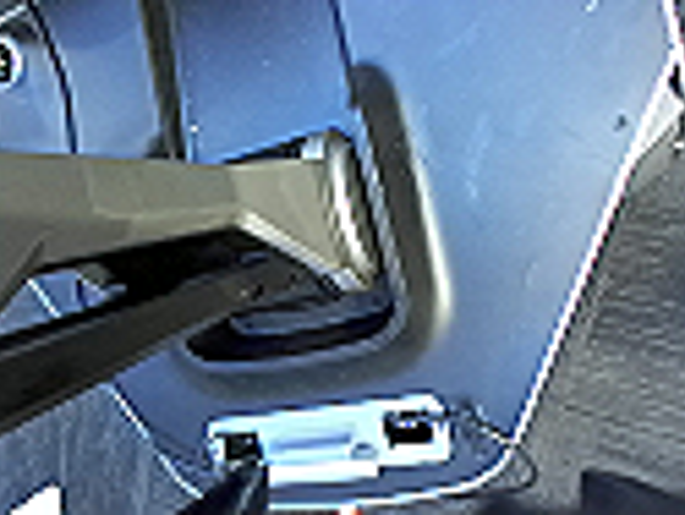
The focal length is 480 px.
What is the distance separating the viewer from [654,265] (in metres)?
0.58

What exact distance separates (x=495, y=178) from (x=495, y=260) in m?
0.06

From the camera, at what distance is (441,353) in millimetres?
392

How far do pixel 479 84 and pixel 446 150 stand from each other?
0.181 ft

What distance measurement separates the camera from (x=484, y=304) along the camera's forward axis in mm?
377

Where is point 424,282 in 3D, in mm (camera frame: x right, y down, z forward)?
(68, 20, 393)

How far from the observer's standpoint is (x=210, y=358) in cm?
43.7

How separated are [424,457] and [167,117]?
0.40 metres

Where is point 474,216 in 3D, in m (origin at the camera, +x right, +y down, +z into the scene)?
(0.105, -0.033, 0.380)

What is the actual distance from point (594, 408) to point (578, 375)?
0.162 feet

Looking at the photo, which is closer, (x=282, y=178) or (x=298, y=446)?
(x=282, y=178)

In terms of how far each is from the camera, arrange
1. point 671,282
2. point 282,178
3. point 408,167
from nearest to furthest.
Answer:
point 282,178 < point 408,167 < point 671,282

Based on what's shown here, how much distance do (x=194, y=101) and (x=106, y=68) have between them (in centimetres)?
9.5

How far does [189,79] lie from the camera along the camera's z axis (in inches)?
18.84

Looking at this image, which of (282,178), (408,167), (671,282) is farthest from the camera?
(671,282)

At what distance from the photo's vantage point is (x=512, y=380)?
0.38 meters

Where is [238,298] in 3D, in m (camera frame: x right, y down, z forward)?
(-0.055, 0.022, 0.255)

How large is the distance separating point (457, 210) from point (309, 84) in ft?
0.59

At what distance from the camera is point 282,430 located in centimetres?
44.7

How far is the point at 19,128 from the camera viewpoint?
0.52 meters

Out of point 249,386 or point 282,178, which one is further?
point 249,386

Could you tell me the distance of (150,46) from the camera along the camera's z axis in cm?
46.7
